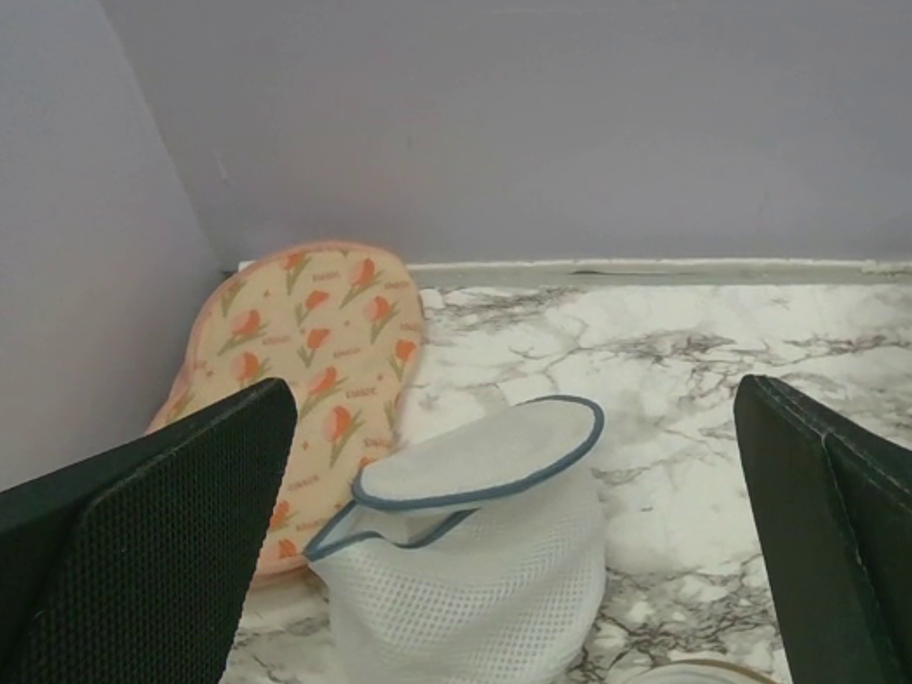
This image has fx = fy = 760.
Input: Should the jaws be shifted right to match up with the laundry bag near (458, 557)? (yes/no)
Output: No
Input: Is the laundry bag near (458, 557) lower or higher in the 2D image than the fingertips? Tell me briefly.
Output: In the 2D image, the laundry bag near (458, 557) appears lower than the fingertips.
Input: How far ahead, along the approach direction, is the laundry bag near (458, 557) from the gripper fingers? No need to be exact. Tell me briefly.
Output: The approach depth from the fingertips to the laundry bag near (458, 557) is about 3 in.
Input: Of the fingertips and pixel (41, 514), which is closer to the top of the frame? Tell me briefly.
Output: The fingertips are closer to the top edge than pixel (41, 514).
